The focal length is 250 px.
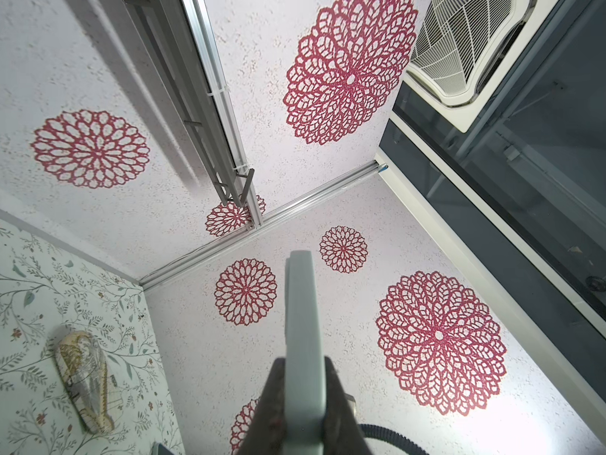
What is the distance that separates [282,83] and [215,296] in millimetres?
626

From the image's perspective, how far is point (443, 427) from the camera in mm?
681

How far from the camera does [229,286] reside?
0.850 metres

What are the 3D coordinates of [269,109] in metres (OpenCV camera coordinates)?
(-0.076, -0.252, 0.581)

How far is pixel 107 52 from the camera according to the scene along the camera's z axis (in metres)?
0.372

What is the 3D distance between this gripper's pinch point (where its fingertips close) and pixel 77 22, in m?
0.483

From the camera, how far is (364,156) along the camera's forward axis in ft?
3.127

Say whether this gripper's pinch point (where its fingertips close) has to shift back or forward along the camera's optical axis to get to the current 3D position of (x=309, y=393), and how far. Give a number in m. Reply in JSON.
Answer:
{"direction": "back", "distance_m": 0.027}

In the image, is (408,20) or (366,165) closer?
(408,20)

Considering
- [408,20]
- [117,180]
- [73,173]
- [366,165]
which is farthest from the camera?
[366,165]

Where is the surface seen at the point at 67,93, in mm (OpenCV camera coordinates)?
(-350, -188, 383)

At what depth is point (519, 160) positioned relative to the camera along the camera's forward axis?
6.196 ft

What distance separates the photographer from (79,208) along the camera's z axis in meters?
0.533

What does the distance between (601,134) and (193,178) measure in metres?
2.374

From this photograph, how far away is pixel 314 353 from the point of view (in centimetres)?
7.6

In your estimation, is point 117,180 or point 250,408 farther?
point 250,408

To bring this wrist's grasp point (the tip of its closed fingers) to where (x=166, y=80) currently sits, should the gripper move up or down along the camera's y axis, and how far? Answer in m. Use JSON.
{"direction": "up", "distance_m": 0.241}

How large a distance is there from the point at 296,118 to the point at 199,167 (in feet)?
0.864

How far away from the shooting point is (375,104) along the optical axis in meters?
0.755

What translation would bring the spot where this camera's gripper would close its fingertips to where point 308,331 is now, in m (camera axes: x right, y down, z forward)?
(0.000, -0.019, -0.015)

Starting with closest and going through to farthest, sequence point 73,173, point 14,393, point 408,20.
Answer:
point 14,393 < point 73,173 < point 408,20

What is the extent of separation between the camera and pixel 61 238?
0.539 m

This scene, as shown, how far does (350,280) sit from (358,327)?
14.0 centimetres

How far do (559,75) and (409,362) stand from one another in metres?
2.020

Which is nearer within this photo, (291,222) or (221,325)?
(221,325)

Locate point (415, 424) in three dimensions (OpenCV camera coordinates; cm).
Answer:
(30.3, 49.7, 68.5)

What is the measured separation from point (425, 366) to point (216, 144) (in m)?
0.783
